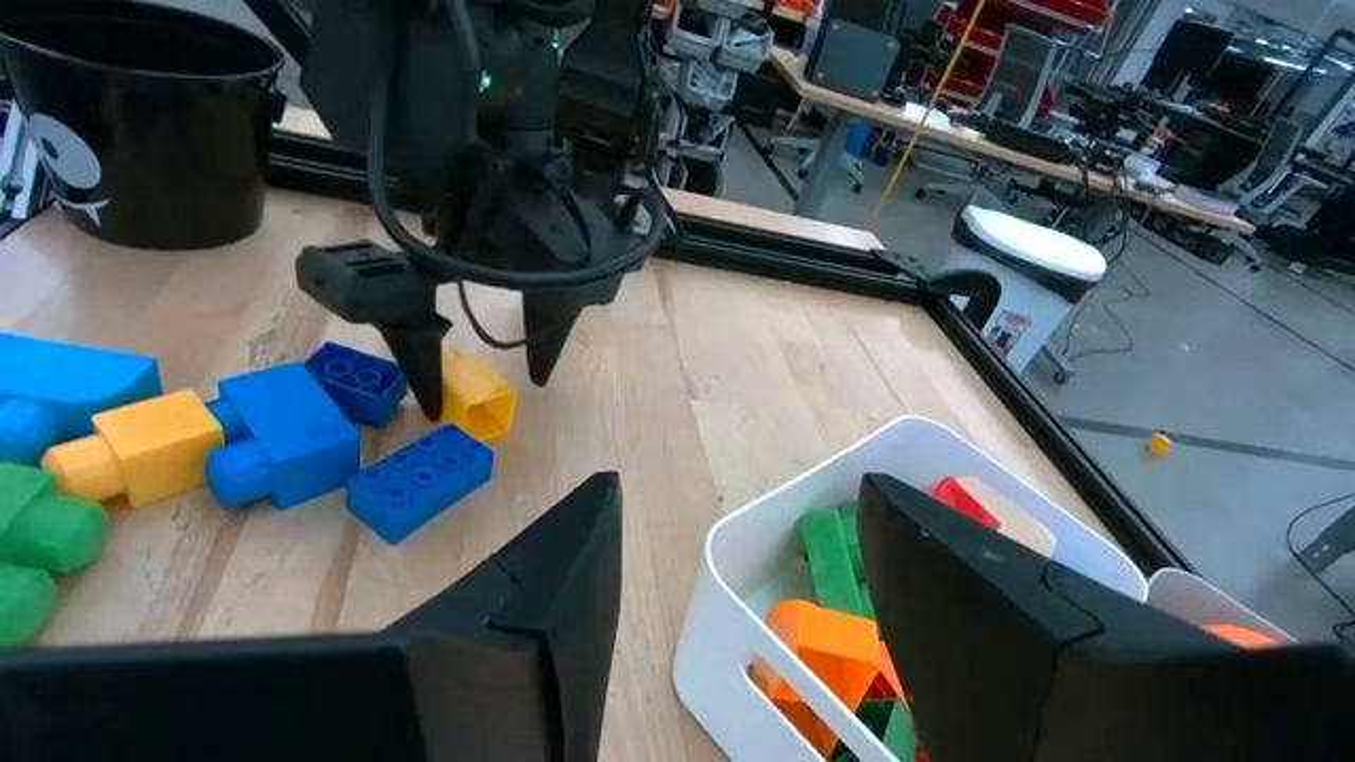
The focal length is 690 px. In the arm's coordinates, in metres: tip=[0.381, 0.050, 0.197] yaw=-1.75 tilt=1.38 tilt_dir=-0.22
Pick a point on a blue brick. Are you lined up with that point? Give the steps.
Blue brick: at (407, 487)
Spot straight below the gripper: below the picture
Gap right in the picture ≈ -0.103 m
Gap up in the picture ≈ 0.161 m
Picture right, in the arm's axes = (cos(yaw), sin(yaw)) = (cos(-1.75), sin(-1.75)) = (-0.178, -0.984)
Picture up, in the arm's axes = (-sin(yaw), cos(yaw)) = (0.984, -0.178)
Move = gap right × picture right + gap up × picture up = -0.103 × (-0.178, -0.984) + 0.161 × (0.984, -0.178) = (0.177, 0.073) m
New position = tip + move = (0.381, 0.050) + (0.177, 0.073) = (0.558, 0.123) m
Length of the move = √(0.177² + 0.073²) = 0.191 m
Lined up (within 0.02 m)? 0.191 ≥ 0.02, so no
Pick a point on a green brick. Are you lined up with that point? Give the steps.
Green brick: at (26, 583)
Spot straight below the gripper: below the picture
Gap right in the picture ≈ -0.204 m
Gap up in the picture ≈ 0.079 m
Picture right, in the arm's axes = (cos(yaw), sin(yaw)) = (cos(-1.75), sin(-1.75)) = (-0.178, -0.984)
Picture up, in the arm's axes = (-sin(yaw), cos(yaw)) = (0.984, -0.178)
Move = gap right × picture right + gap up × picture up = -0.204 × (-0.178, -0.984) + 0.079 × (0.984, -0.178) = (0.114, 0.187) m
New position = tip + move = (0.381, 0.050) + (0.114, 0.187) = (0.495, 0.237) m
Length of the move = √(0.114² + 0.187²) = 0.219 m
Lined up (within 0.02 m)? 0.219 ≥ 0.02, so no
